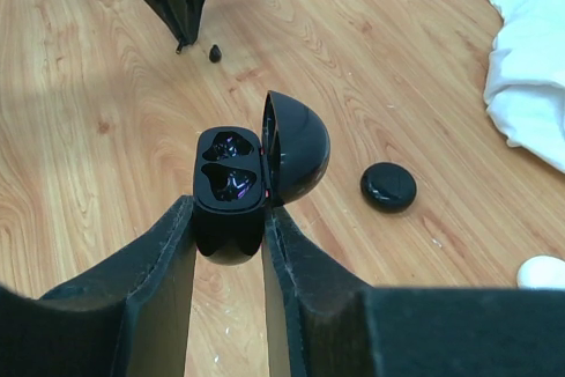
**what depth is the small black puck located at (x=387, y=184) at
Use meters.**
roughly 0.395 m

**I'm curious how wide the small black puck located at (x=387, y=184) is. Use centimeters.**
roughly 4.7 cm

